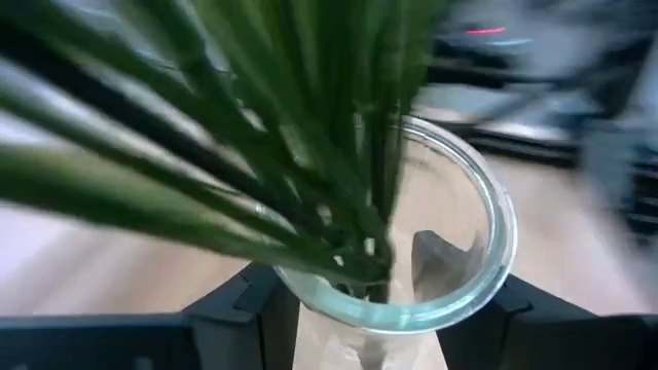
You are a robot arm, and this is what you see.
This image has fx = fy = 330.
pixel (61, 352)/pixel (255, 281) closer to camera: pixel (61, 352)
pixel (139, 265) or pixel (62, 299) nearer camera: pixel (62, 299)
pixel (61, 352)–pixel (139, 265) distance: 0.41 m
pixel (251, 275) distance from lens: 0.07 m
